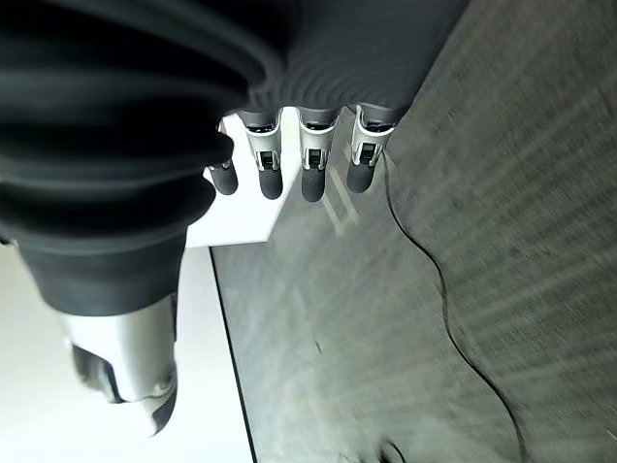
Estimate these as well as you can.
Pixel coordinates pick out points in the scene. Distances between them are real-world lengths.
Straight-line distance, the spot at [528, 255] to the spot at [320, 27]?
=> Roughly 28.4 inches.
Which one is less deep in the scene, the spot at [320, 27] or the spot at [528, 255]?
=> That's the spot at [320, 27].
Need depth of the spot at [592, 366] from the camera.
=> 21.3 inches, roughly.
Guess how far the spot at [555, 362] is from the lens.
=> Maybe 23.2 inches.
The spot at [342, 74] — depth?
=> 2.8 inches, roughly.
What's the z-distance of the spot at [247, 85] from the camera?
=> The camera is 2.6 inches from the spot at [247, 85].
